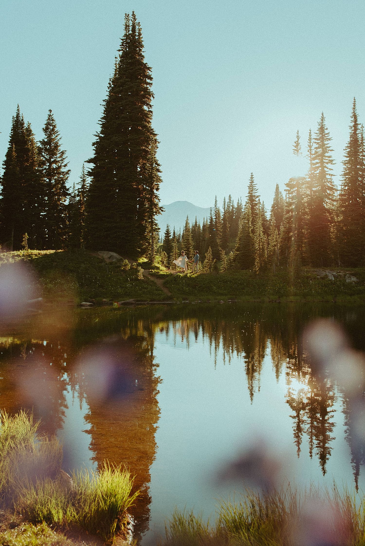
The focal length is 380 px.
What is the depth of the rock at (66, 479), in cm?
474.2
